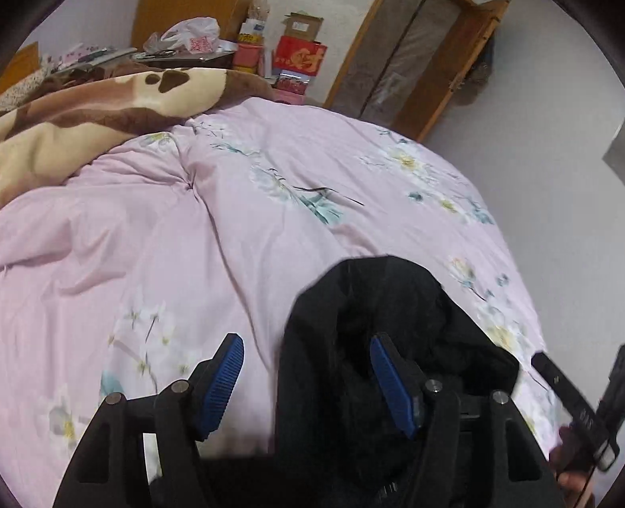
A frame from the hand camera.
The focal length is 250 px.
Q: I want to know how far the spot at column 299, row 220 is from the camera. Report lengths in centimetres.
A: 33.4
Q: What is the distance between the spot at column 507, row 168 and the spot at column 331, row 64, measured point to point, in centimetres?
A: 167.7
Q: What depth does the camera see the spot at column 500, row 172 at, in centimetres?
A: 120.3
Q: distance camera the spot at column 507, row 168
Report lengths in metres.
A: 1.140
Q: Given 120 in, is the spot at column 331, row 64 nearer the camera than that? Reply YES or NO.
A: YES
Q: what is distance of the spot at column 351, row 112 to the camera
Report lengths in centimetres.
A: 235.6
